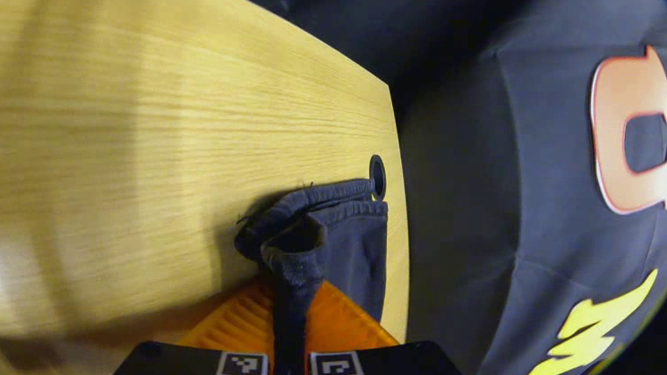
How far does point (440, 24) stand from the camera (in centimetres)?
33.5

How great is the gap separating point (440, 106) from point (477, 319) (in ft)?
1.267

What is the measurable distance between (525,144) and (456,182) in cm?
11.8

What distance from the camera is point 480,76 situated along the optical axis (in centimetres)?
32.9

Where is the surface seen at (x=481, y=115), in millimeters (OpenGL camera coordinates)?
(204, 104, -341)

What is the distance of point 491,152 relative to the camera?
1.131ft

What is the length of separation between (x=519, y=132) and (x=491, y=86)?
0.078m

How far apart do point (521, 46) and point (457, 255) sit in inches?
13.82

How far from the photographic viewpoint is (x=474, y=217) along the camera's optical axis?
372 mm

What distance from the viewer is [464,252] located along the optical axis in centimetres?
38.6

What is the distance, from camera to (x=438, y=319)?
416mm

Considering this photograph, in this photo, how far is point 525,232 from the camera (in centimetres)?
34.0

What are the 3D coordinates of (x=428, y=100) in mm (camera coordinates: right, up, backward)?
(139, 136, -376)

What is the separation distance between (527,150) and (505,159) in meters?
0.037

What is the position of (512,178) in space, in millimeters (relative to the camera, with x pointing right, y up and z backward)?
(246, 7, -337)

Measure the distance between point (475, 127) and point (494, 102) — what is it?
48 mm

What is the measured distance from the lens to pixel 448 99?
14.21 inches

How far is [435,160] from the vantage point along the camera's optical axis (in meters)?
0.388
